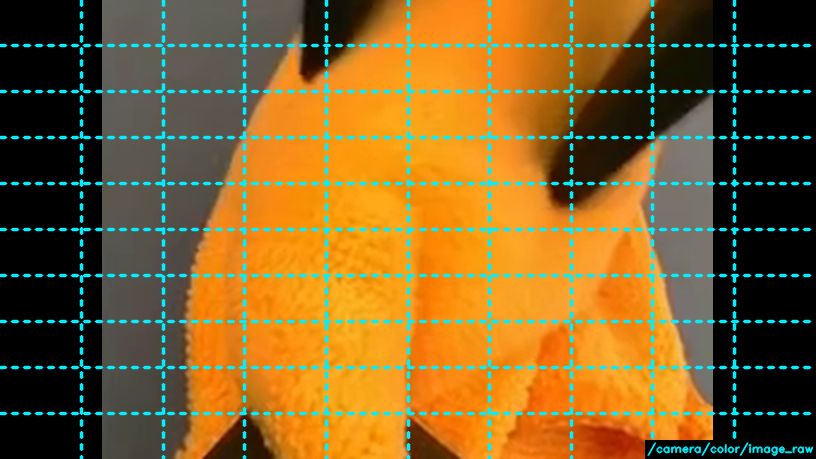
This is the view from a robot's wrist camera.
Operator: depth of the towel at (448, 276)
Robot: About 10.2cm
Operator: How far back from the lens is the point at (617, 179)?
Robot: About 12.9cm
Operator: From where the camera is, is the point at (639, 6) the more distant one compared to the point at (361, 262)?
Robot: Yes
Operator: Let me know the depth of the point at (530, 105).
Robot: About 12.0cm
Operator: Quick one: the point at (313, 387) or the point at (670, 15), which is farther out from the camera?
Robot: The point at (670, 15)
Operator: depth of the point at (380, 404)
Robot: About 8.2cm
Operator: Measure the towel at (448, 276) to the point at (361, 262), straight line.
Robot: About 1.5cm
